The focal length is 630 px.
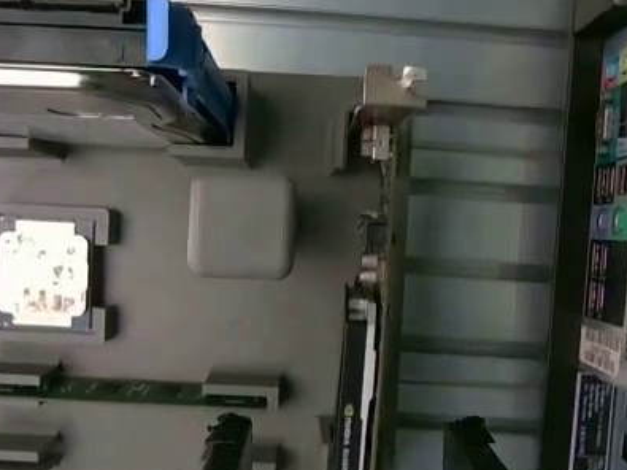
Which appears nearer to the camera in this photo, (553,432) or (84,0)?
(84,0)

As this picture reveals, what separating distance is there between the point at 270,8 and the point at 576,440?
0.26 meters

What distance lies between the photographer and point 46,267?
0.29m

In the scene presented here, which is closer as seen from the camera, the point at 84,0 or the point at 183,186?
the point at 84,0

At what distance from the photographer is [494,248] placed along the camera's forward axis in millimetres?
316

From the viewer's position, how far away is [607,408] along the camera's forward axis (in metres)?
0.30

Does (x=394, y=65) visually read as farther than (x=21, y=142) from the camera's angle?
Yes

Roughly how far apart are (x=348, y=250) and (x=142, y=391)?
0.12 meters

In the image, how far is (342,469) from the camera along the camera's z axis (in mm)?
239

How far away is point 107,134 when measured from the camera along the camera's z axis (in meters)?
0.26

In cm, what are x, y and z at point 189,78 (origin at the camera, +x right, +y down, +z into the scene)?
(-3.3, -4.2, 17.0)

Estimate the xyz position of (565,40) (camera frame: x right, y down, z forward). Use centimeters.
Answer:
(12.6, -9.7, 31.3)

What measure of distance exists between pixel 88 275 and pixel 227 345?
7.5 centimetres

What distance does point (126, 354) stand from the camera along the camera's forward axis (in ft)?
1.02

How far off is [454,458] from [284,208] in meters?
0.08

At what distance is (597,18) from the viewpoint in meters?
0.28

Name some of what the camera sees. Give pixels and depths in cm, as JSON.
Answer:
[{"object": "long dark-grey gpu card", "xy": [357, 385], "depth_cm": 23.6}]

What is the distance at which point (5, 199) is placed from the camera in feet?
1.01
